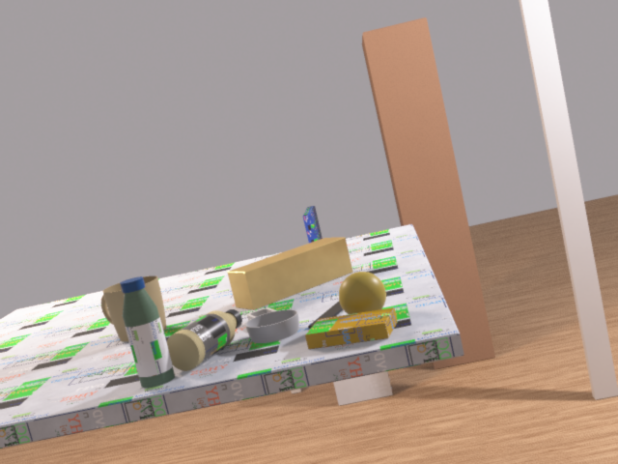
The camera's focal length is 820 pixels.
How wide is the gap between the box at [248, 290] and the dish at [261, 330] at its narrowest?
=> 15 centimeters.
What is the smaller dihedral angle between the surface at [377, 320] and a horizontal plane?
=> 1°.
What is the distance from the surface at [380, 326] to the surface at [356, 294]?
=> 9 centimeters.
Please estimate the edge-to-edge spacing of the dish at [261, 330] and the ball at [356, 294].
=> 6 centimeters.
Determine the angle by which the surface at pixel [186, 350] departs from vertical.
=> 0°.
